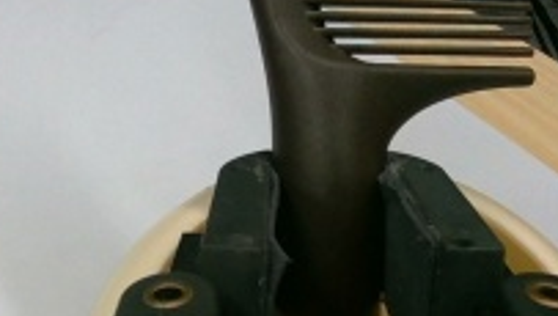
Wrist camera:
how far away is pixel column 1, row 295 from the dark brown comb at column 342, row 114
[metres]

approx 0.17 metres

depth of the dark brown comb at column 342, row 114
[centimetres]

It's roughly 9 centimetres from the lens.

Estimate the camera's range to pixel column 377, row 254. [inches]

About 4 inches.

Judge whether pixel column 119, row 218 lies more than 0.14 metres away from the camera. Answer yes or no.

Yes

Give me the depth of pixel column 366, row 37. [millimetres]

About 95 millimetres.

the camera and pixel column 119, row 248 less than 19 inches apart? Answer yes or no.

Yes

